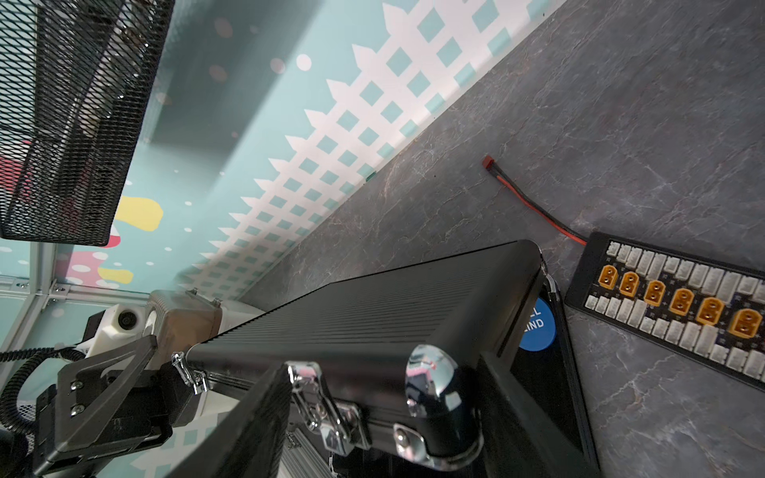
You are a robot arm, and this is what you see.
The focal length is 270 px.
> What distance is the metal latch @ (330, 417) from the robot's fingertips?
1.1 in
